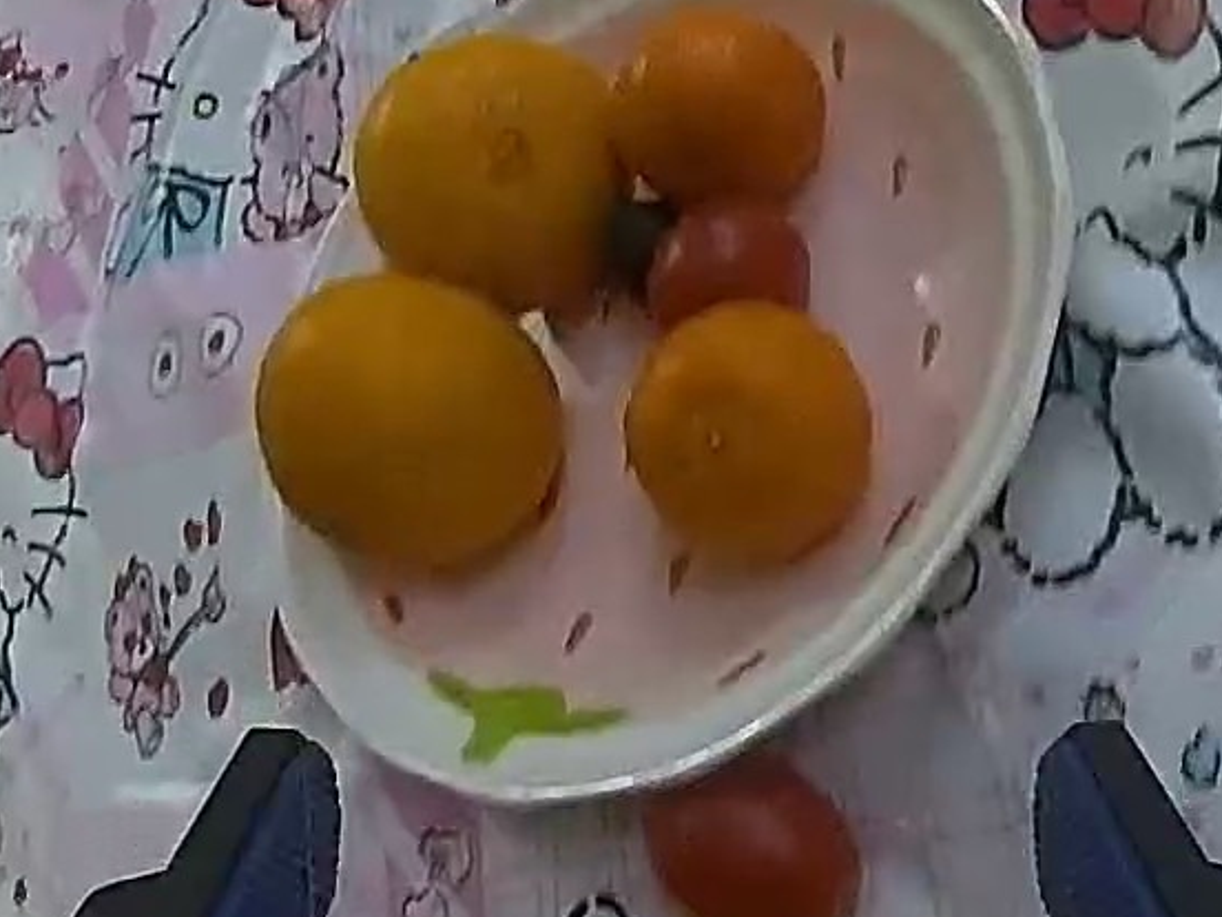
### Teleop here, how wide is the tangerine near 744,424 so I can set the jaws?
0.043 metres.

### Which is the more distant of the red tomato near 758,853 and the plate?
The plate.

